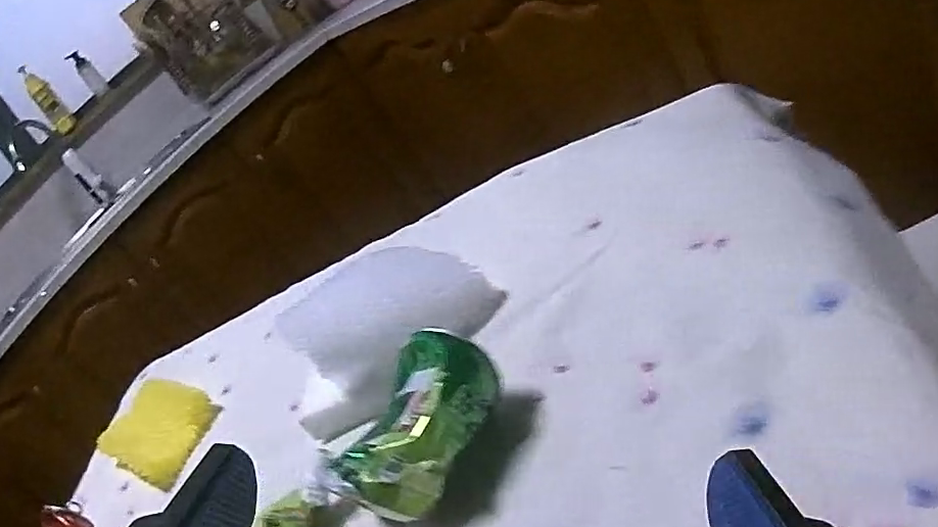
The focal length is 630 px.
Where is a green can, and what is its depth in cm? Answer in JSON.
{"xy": [448, 387], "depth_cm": 26.7}
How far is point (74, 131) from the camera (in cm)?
154.8
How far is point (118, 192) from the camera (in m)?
1.562
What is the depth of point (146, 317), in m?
1.297
